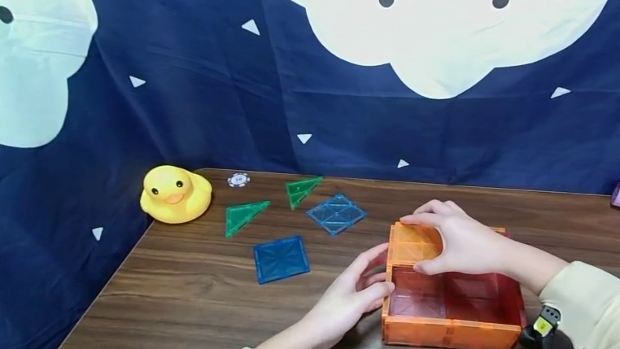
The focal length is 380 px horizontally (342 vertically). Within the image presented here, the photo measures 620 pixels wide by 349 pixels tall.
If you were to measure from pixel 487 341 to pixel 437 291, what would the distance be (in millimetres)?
107

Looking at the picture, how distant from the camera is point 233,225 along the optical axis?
0.664 metres

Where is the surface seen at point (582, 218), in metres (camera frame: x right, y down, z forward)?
(0.464, 0.081, 0.580)

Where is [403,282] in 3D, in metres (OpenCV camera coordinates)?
(0.132, 0.171, 0.525)

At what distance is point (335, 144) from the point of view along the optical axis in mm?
671

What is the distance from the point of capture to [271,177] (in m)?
0.770

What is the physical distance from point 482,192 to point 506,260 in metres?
0.328

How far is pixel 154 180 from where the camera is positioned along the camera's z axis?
64.4 centimetres

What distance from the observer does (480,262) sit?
0.384 metres

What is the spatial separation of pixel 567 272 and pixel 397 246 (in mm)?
205

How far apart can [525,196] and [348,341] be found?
0.426 meters

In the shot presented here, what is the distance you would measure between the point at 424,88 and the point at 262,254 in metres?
0.365

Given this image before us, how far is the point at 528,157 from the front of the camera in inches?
23.91

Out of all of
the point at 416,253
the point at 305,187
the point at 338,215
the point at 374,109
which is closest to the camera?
the point at 416,253

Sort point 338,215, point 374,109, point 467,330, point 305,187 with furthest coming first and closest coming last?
point 305,187, point 338,215, point 374,109, point 467,330

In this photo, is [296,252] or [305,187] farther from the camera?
[305,187]

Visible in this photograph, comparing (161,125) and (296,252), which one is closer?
(296,252)

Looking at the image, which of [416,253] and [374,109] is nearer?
[416,253]

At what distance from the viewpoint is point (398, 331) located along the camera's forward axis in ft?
1.396

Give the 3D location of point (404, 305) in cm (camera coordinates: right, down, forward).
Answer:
(12.8, 19.9, 50.1)

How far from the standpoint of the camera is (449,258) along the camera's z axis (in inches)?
16.23

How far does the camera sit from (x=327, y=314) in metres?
0.404

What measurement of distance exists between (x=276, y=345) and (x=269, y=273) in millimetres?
179
